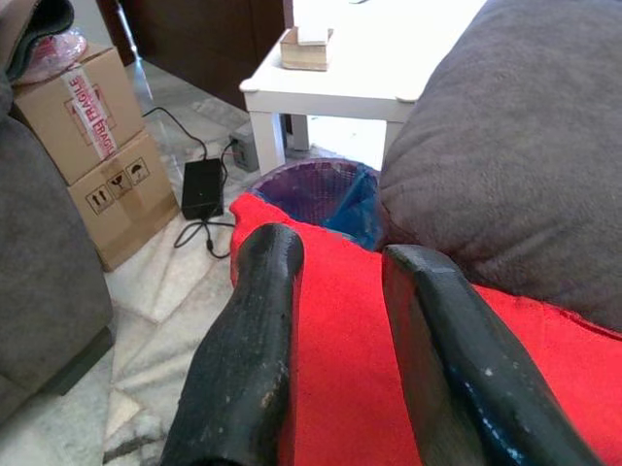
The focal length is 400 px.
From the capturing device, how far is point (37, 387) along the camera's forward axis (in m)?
0.611

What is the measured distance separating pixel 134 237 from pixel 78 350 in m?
0.300

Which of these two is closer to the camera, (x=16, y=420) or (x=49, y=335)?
(x=49, y=335)

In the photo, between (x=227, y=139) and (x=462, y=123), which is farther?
(x=227, y=139)

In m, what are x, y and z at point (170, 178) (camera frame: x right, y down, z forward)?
(-0.397, -0.152, 1.077)

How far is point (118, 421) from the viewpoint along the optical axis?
0.658 meters

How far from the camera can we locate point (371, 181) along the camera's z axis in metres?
0.676

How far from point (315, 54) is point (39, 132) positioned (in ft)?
1.644

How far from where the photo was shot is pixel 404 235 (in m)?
0.248

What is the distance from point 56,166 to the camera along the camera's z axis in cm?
68.1

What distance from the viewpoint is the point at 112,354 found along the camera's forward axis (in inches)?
29.15

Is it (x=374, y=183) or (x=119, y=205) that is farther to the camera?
(x=119, y=205)

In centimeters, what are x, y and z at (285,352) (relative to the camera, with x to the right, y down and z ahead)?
(-0.5, 1.8, 6.1)

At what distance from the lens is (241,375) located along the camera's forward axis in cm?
5.6

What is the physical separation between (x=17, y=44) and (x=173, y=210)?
0.476 m

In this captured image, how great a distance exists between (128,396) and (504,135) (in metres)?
0.720

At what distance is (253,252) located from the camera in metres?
0.089
